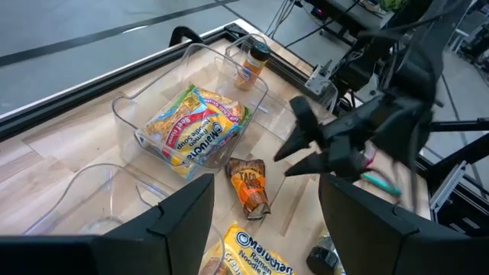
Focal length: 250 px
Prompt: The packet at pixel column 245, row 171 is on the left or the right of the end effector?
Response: Left

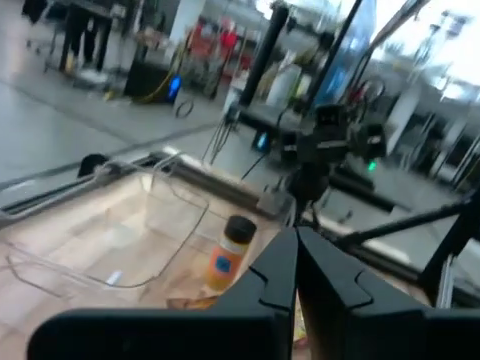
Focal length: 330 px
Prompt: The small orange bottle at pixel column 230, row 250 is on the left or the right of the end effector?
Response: Left

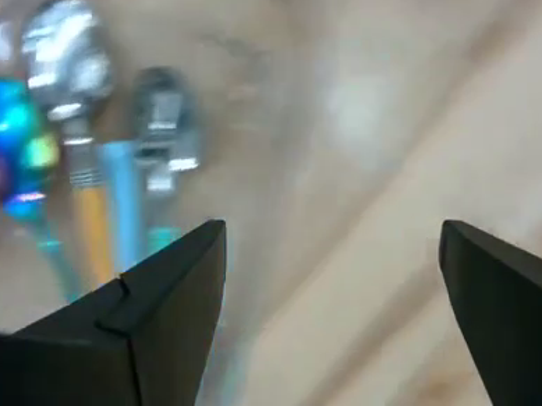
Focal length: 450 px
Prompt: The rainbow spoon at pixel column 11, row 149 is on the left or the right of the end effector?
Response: Left

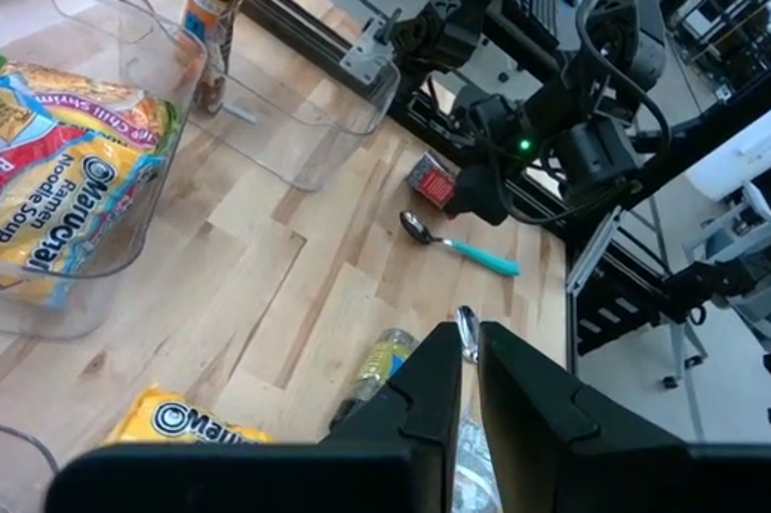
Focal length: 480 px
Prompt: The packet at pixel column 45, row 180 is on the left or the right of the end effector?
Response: Left

